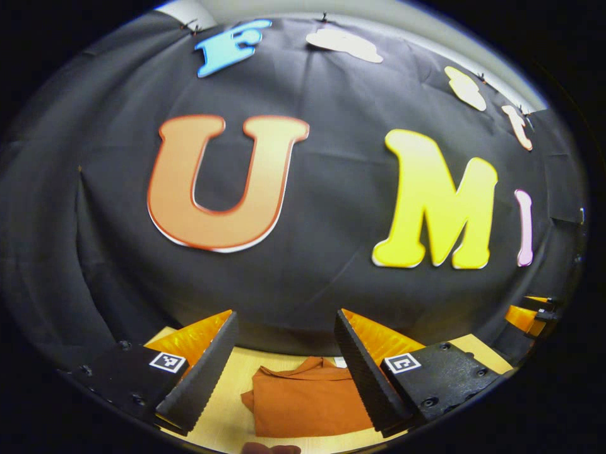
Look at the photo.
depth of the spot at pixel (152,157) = 31.8 cm
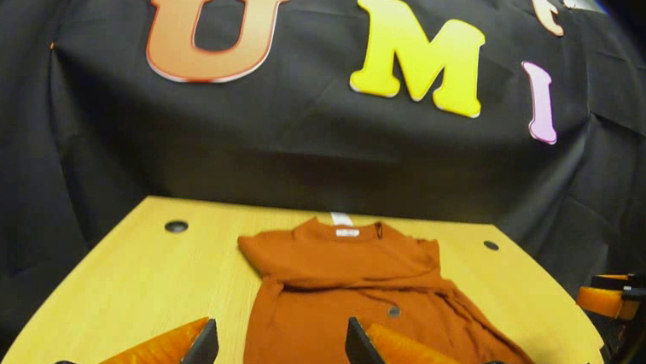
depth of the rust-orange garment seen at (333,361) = 26.1 cm
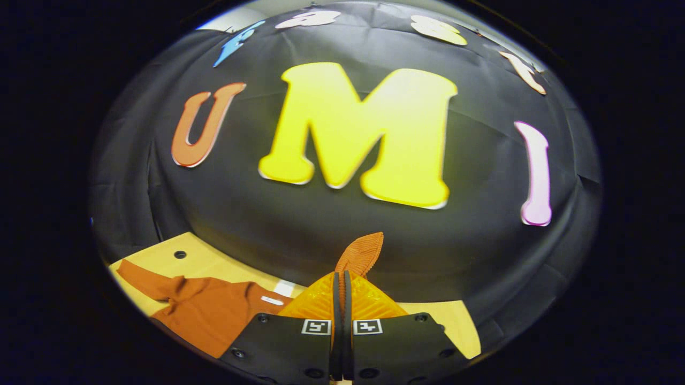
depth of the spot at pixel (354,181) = 29.1 cm
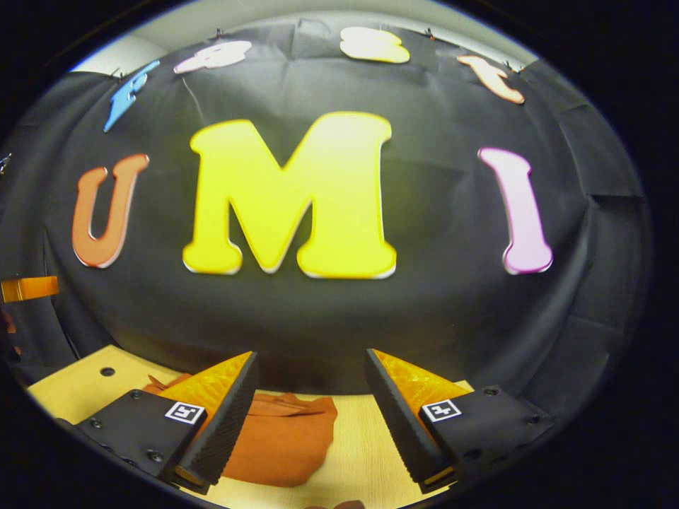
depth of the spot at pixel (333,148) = 33.3 cm
